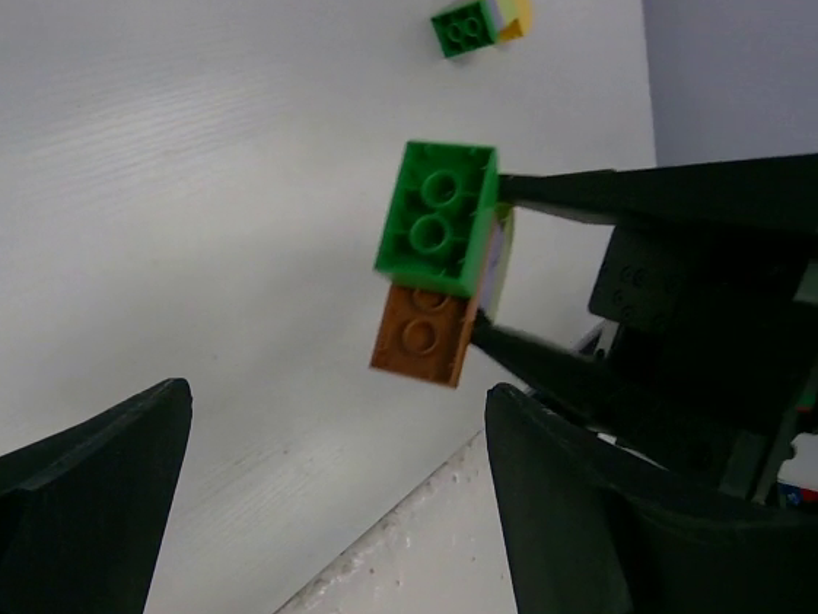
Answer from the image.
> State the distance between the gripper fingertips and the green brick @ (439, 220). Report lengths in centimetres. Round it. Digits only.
7
